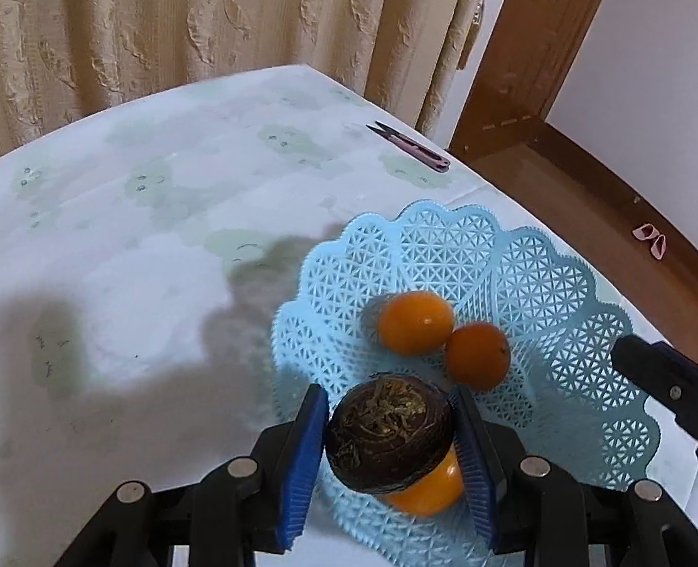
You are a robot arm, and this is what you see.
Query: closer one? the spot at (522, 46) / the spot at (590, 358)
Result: spot at (590, 358)
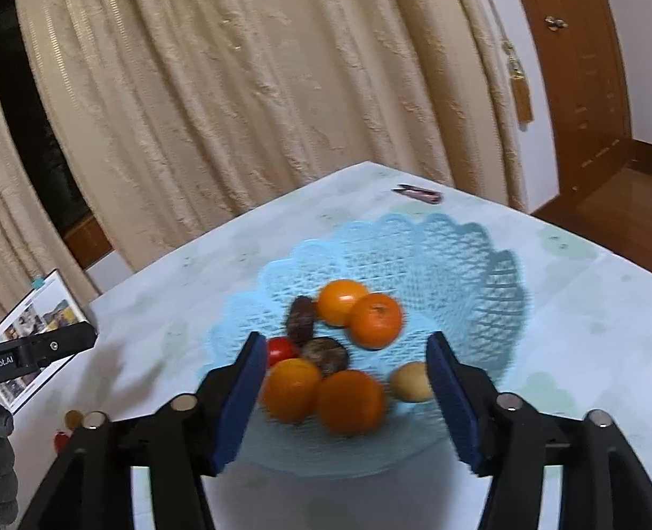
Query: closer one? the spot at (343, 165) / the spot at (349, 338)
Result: spot at (349, 338)
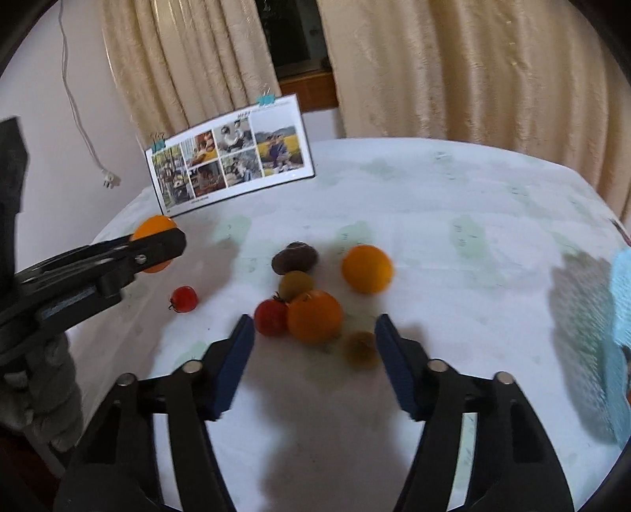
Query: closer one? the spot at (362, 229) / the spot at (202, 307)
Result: spot at (202, 307)
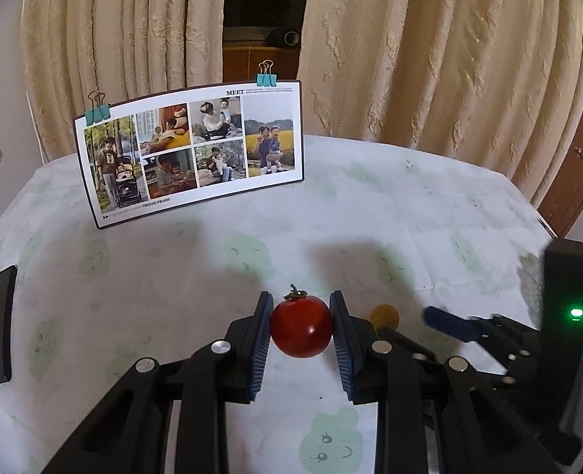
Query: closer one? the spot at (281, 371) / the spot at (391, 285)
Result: spot at (281, 371)
